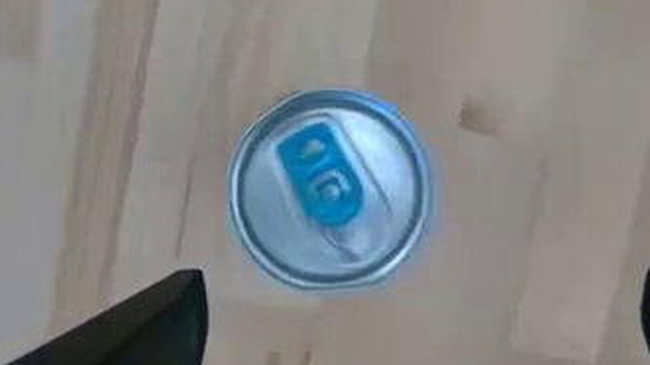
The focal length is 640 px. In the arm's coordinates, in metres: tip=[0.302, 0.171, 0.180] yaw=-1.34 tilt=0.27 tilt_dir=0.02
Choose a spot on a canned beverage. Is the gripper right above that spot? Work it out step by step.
Canned beverage: pixel (330, 175)
Spot straight below the gripper: (365, 195)
Gap right in the image ≈ -0.015 m
Gap up in the image ≈ 0.009 m
Image right, in the arm's axes = (cos(yaw), sin(yaw)) = (cos(-1.34), sin(-1.34)) = (0.229, -0.973)
Image up, in the arm's axes = (-sin(yaw), cos(yaw)) = (0.973, 0.229)
Move = gap right * image right + gap up * image up = -0.015 * (0.229, -0.973) + 0.009 * (0.973, 0.229) = (0.005, 0.017) m
New position = tip + move = (0.302, 0.171) + (0.005, 0.017) = (0.307, 0.188) m
Distance to move = sqrt(0.005^2 + 0.017^2) = 0.018 m
Lined up (within 0.02 m)? 0.018 < 0.02, so yes
